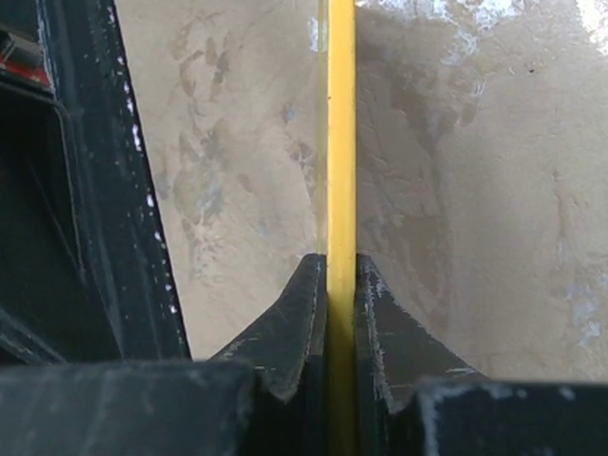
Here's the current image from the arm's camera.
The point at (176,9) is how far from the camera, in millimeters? Approximately 379mm
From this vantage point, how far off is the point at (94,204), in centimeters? Approximately 40.2cm
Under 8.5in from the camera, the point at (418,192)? No
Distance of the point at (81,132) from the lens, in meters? Approximately 0.411m
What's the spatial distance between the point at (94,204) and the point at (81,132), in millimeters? Approximately 53mm
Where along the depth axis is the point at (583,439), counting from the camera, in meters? Approximately 0.030m
